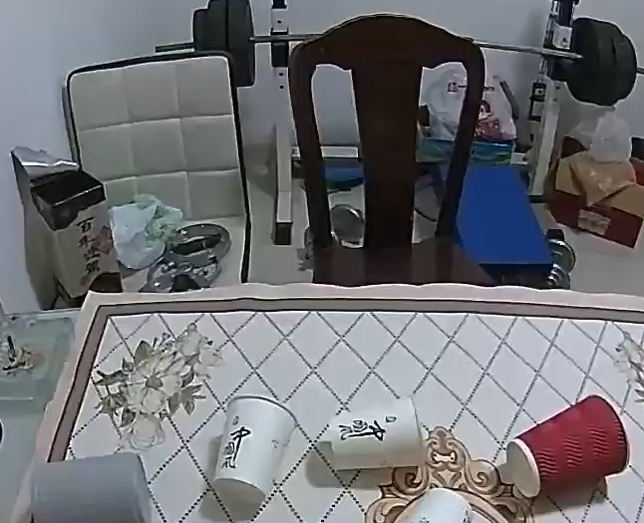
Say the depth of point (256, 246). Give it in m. 2.150 m
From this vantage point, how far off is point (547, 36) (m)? 2.123 m
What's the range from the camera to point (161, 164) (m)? 1.479 m
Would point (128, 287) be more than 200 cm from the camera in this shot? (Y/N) N
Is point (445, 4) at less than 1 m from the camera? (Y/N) N
